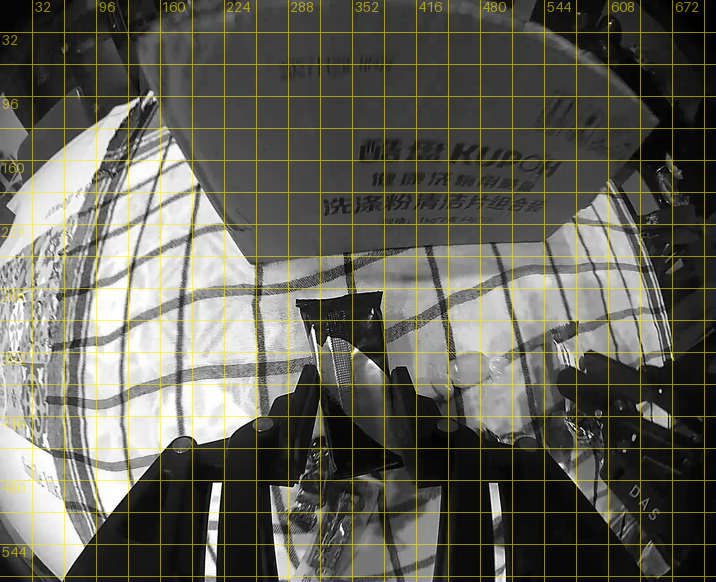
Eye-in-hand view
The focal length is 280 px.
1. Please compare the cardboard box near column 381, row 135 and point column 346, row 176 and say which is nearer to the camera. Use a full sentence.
Of the cardboard box near column 381, row 135 and point column 346, row 176, the shallower in depth is the cardboard box near column 381, row 135.
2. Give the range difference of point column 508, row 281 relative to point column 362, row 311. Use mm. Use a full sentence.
The range offset of point column 508, row 281 beyond point column 362, row 311 is 56 millimetres.
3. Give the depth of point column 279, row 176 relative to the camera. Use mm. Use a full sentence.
In camera coordinates, point column 279, row 176 has a depth of 99 millimetres.
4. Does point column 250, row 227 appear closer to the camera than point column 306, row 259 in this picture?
yes
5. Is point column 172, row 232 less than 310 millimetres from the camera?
yes
